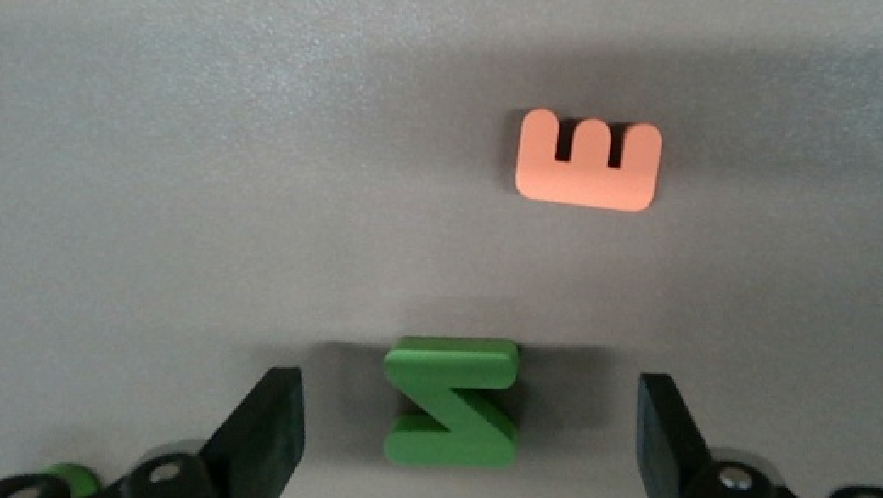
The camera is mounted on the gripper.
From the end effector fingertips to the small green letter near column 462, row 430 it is 0.007 metres.
